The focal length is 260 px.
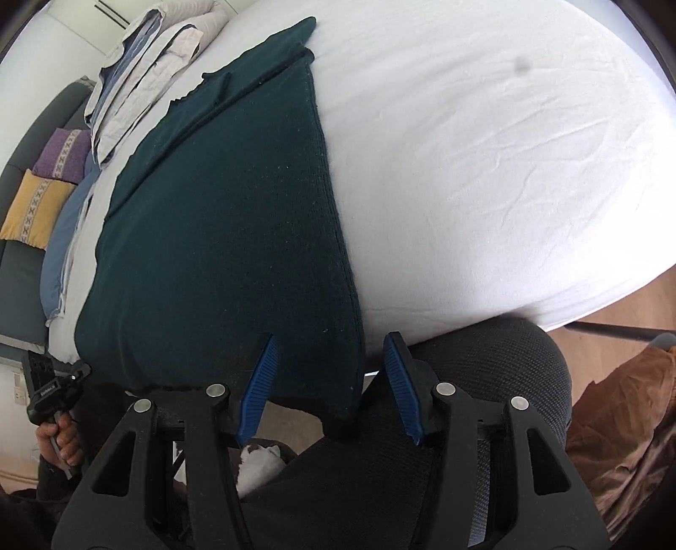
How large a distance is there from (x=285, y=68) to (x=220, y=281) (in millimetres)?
249

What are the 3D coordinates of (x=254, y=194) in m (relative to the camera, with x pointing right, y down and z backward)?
(-0.057, -0.057, -0.182)

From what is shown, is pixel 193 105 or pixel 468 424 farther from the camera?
pixel 193 105

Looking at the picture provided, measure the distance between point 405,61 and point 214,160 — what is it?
0.649ft

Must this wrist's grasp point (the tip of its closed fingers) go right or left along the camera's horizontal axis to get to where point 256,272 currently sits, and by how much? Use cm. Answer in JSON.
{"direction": "left", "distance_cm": 5.0}

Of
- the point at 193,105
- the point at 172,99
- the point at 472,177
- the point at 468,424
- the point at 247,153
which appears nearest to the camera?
the point at 468,424

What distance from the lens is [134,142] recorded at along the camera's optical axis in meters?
0.504

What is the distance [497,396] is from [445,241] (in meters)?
0.075

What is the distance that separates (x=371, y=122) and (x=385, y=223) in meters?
0.075

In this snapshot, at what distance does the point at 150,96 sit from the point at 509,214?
1095 millimetres

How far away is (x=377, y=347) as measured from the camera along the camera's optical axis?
0.128 metres

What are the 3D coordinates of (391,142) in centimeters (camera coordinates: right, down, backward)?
(3.5, -7.7, -14.0)

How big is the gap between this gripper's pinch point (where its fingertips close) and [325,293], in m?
0.028

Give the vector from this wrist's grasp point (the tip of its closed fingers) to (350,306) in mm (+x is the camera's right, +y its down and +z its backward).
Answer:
(8, -19, -2)

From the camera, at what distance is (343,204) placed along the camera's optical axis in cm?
14.7

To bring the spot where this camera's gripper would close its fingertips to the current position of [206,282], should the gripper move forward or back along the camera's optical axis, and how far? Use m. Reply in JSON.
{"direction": "forward", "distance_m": 0.051}

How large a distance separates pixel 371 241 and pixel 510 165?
0.089 metres

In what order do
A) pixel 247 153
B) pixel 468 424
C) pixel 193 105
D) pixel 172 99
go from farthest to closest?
pixel 172 99
pixel 193 105
pixel 247 153
pixel 468 424

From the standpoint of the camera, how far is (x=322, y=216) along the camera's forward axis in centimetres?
15.2

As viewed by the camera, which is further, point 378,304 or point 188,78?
point 188,78

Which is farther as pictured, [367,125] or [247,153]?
[247,153]

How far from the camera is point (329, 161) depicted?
0.161 meters

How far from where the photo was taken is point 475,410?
0.200 ft

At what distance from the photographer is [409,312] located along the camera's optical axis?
123mm

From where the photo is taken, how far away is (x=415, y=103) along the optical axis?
0.465 feet

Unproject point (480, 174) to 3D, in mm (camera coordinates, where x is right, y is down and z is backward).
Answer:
(77, -50, -113)

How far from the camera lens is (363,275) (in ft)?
0.440
